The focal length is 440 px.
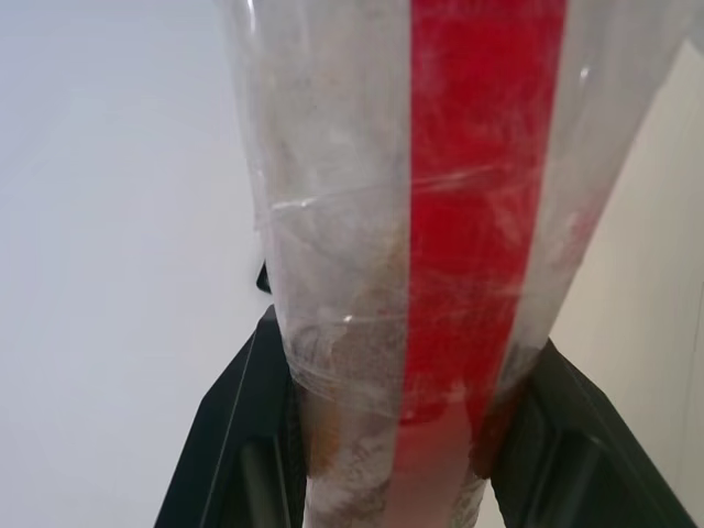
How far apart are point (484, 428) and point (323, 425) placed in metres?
0.024

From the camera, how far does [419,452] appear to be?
0.214ft

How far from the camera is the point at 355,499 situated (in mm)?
70

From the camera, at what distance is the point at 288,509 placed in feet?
0.205

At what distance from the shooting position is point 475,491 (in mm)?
74

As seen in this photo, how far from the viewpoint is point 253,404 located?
0.197 ft

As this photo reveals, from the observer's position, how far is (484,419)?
0.065 meters

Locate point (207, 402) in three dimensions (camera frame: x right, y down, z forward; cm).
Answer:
(-2.1, 1.9, 6.2)

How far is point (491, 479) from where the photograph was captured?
74mm

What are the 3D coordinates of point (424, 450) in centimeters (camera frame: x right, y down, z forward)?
(1.1, 2.8, 6.5)

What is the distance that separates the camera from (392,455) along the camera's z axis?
0.065 metres

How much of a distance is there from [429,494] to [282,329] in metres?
0.037

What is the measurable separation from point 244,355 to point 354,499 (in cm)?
3.0

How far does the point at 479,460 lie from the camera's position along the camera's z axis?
0.069 metres

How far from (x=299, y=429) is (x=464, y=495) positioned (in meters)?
0.032

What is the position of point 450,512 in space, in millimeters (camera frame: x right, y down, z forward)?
(17, 43, 75)

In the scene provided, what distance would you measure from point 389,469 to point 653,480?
37mm
